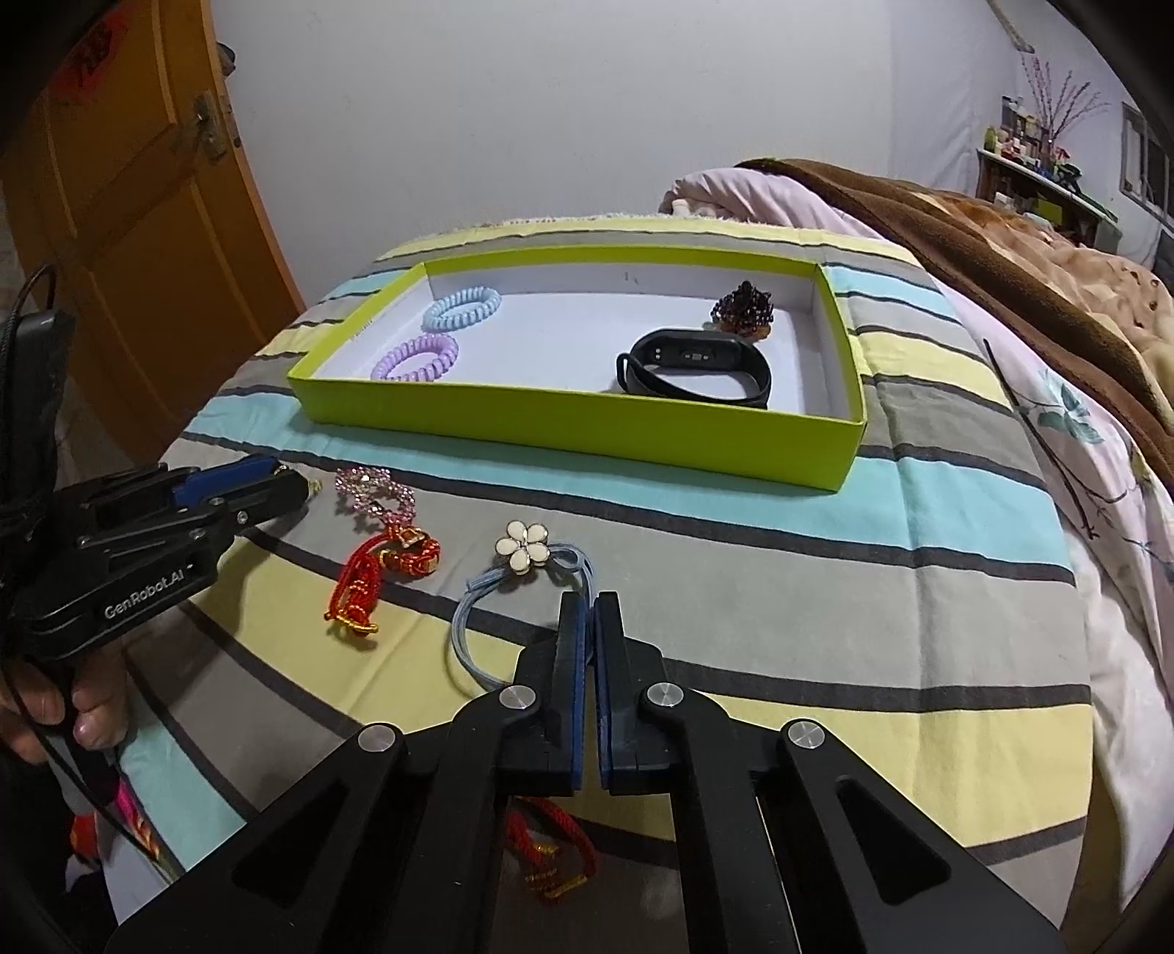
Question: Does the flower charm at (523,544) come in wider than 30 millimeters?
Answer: No.

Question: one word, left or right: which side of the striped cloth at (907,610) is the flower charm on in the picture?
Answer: Left.

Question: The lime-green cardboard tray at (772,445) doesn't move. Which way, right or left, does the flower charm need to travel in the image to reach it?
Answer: Right.

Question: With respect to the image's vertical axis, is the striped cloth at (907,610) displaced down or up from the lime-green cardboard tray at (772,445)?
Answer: Down.

